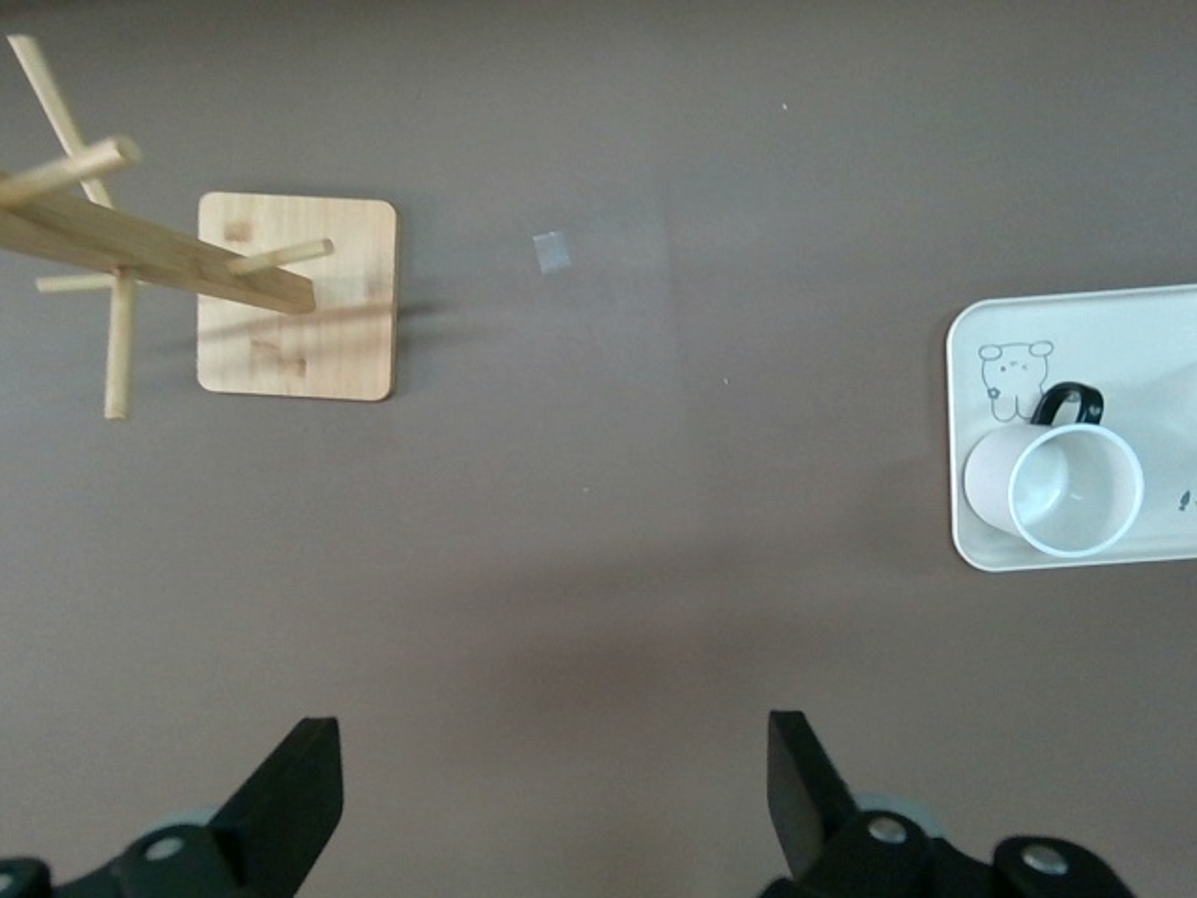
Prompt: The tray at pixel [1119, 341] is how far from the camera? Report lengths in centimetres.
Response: Approximately 57.7 centimetres

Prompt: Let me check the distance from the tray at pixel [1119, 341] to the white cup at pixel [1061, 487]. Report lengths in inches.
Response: Approximately 4.9 inches

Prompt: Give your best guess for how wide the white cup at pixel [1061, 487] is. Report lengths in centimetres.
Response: Approximately 10.5 centimetres

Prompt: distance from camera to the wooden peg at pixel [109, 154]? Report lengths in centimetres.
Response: Approximately 26.0 centimetres

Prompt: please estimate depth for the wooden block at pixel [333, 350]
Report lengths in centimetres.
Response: Approximately 59.5 centimetres

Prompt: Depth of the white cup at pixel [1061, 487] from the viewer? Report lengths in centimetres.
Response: Approximately 59.0 centimetres

